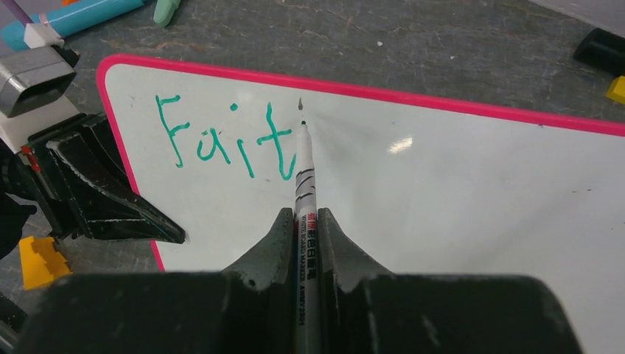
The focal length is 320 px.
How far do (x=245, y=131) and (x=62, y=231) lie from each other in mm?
192

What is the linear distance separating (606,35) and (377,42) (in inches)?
10.76

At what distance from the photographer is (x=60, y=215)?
0.260 meters

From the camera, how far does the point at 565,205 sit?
18.2 cm

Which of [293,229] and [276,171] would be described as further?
[276,171]

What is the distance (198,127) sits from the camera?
0.211 meters

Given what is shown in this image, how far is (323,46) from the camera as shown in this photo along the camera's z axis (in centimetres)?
44.8

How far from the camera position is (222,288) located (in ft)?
0.118

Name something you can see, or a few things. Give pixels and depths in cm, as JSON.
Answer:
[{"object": "marker", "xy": [304, 184], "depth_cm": 14.3}]

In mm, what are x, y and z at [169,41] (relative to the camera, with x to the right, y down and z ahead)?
(-213, -206, 475)

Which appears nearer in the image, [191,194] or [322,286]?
[322,286]

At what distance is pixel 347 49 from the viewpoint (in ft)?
1.455

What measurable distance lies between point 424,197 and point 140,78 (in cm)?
19.6

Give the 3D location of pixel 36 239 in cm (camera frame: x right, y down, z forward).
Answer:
(-35.7, 7.9, 41.0)

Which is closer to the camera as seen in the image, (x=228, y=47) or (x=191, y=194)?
(x=191, y=194)

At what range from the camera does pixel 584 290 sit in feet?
0.724

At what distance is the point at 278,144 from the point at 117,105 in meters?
0.117

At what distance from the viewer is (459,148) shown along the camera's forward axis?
176 millimetres
